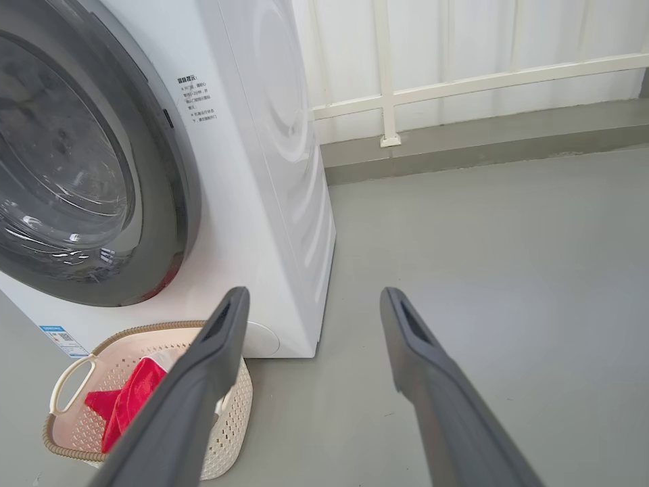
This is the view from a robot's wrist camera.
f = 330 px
From the camera's viewpoint, is pixel 572,364 closer in than pixel 610,465? True or false?
=> false
How far back from the lens is pixel 128,128? Report lengths in cm. Round it. Number only.
=> 37
At what distance from the camera does pixel 483,192 appear? Report lengths in cm. Round it. Number only.
=> 109
Report the depth value at pixel 279,80. Report lengths in cm. Round it. Number only.
=> 55
Okay, pixel 585,63 versus pixel 59,63: which one's closer to the camera?
=> pixel 59,63
Please determine how far apart pixel 585,63 and pixel 483,192 are. Report lengths in cm. Round it. Number only.
=> 58
